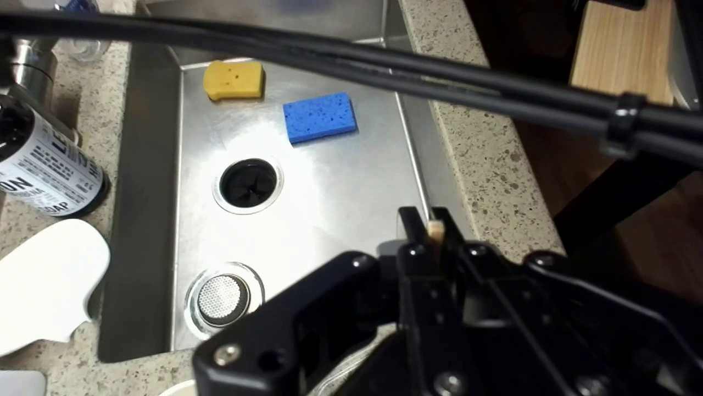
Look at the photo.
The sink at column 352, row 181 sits 63.4cm from the camera.
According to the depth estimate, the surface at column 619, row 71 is 57.5cm from the camera.
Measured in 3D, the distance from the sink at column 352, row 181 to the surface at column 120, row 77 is 34.8cm.
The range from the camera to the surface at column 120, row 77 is 52.9cm.
